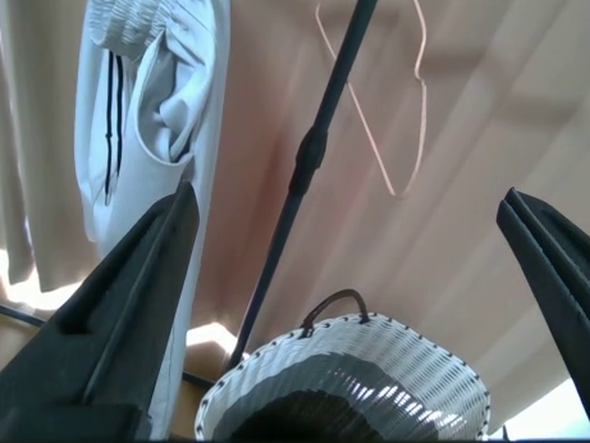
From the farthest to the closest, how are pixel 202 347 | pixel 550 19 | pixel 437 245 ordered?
pixel 202 347 → pixel 437 245 → pixel 550 19

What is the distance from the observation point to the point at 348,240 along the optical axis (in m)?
0.87

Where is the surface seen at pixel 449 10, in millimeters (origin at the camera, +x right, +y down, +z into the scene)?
(217, -295, 562)

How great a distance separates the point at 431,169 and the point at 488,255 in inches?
9.86

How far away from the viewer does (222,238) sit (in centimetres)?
97.3

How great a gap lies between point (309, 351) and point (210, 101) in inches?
24.40

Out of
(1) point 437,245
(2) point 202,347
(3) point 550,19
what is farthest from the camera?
(2) point 202,347

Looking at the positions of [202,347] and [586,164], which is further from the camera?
[202,347]

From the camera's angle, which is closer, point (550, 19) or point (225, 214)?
point (550, 19)

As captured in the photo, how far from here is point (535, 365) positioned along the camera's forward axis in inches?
40.74

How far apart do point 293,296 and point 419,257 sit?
324 mm

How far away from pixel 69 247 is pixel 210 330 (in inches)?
16.93

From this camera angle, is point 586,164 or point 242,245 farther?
point 242,245

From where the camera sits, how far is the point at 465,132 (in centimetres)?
66.9

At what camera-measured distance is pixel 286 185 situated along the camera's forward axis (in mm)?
839

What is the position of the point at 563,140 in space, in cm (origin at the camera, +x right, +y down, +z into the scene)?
(44.0, -13.3, 64.5)

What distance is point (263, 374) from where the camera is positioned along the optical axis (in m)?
0.76

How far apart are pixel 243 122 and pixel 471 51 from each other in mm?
402

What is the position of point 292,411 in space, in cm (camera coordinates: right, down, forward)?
(-0.5, 45.8, 99.2)

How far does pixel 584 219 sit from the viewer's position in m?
0.72

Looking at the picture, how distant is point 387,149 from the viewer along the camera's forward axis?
71.4cm

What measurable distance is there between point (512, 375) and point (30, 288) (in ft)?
4.37

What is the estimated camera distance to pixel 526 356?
101.8cm
